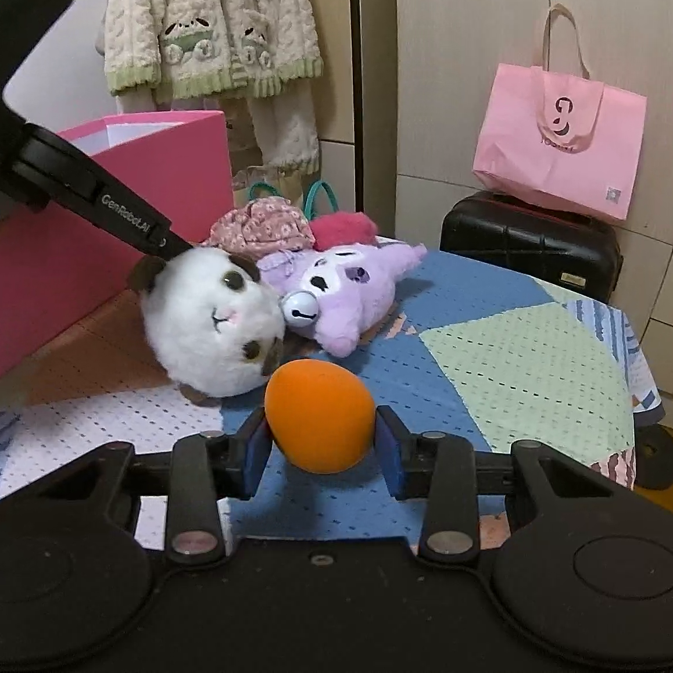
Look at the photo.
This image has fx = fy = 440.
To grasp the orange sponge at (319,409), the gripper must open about 3.3 cm.
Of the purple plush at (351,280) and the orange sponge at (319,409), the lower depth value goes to the orange sponge.
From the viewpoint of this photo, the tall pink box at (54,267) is 25.2 cm away.
